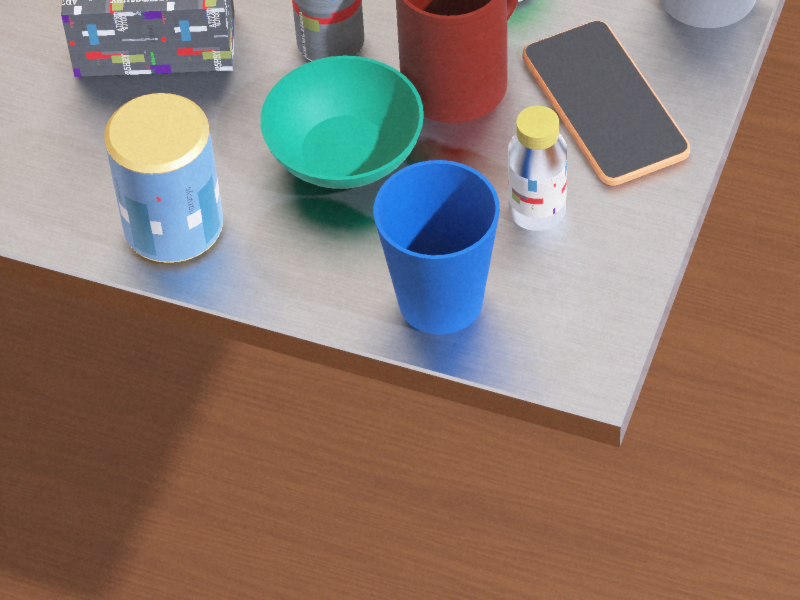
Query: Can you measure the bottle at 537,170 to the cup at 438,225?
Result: 0.08 m
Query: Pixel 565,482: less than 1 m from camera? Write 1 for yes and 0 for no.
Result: 0
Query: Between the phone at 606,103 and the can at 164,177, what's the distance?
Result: 0.36 m
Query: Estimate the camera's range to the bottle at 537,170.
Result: 1.76 m
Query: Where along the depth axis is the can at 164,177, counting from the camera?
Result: 1.73 m
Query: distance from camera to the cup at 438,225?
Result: 1.77 m
